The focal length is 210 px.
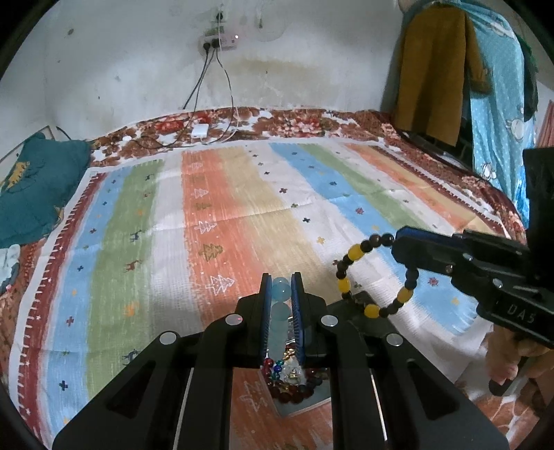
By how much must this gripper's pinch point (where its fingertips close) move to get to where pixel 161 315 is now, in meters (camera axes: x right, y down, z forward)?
(-0.160, 0.082, 0.106)

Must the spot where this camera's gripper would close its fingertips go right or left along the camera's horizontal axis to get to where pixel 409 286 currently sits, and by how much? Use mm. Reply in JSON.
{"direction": "right", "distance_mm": 77}

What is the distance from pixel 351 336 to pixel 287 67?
1.21m

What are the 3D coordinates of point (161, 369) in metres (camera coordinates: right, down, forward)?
(-0.037, 0.044, 0.048)

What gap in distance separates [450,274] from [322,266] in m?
0.25

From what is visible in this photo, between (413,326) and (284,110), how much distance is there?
3.563 feet

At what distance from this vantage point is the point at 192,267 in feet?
1.02

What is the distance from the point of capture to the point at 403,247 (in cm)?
11.6

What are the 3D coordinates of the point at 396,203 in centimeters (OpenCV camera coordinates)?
(31.9, -7.1, 52.2)

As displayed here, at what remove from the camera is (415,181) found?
67.0 centimetres

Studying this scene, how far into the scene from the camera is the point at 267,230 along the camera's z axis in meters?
0.40

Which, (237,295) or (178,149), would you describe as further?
(178,149)

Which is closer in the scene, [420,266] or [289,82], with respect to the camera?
[420,266]

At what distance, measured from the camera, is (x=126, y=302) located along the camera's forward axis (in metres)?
0.24

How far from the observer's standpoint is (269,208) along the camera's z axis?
17.70 inches

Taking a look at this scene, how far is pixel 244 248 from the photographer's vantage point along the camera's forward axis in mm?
356

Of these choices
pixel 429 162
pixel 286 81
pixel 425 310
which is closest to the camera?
pixel 425 310

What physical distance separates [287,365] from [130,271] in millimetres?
280

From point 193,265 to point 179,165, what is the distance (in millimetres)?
402

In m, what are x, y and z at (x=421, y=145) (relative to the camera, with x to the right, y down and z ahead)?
(0.840, -0.497, 0.998)

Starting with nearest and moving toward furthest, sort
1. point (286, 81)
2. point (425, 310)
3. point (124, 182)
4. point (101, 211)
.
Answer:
point (425, 310) → point (101, 211) → point (124, 182) → point (286, 81)

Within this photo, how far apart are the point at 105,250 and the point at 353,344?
0.44 meters

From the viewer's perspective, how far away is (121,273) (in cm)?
27.4

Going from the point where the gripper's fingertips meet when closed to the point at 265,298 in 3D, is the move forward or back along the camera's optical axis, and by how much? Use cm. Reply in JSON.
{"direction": "back", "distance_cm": 3.3}

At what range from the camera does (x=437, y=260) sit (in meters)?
0.10

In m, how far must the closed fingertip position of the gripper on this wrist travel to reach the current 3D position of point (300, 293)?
0.03

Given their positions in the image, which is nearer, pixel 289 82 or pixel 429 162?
pixel 429 162
